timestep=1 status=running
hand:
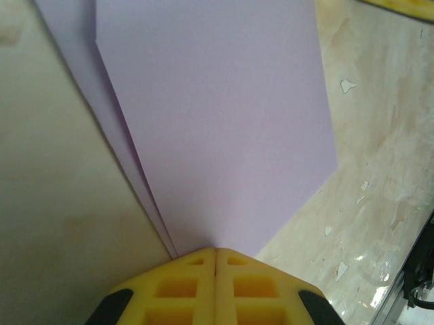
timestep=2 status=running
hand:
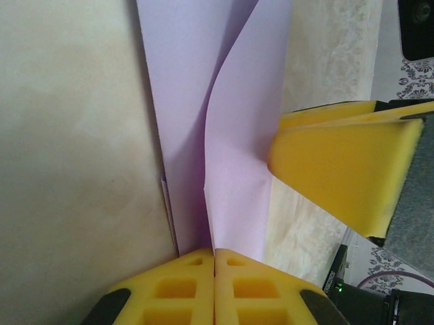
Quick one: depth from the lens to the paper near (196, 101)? ~8.0cm
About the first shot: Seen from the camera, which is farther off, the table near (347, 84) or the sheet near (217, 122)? The table
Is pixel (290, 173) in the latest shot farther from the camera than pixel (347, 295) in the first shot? No
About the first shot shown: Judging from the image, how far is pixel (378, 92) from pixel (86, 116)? ~16.6cm
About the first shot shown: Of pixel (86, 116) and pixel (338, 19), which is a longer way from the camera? Pixel (338, 19)
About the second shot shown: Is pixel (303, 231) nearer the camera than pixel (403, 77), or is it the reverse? Pixel (303, 231)
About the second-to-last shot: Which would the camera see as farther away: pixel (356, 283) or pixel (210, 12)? Pixel (356, 283)
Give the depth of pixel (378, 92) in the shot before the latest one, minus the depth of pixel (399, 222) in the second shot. 9.0cm
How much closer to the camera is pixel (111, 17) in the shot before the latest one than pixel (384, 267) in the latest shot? 55.7cm
